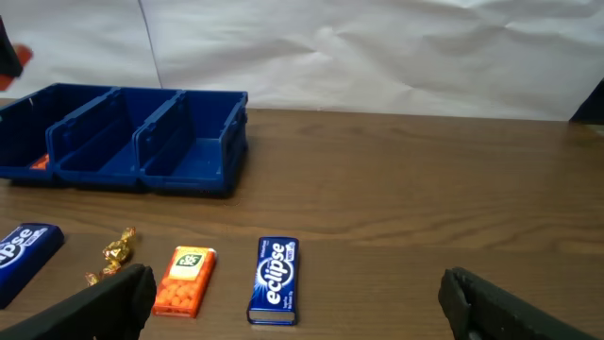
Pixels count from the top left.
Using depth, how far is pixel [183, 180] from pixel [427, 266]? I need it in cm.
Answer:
27.8 centimeters.
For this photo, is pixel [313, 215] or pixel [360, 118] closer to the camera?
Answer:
Pixel [313, 215].
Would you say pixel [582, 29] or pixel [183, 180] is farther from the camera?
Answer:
Pixel [582, 29].
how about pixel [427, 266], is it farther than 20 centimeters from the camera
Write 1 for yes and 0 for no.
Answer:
1
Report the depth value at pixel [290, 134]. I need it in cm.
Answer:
52.8 centimeters.
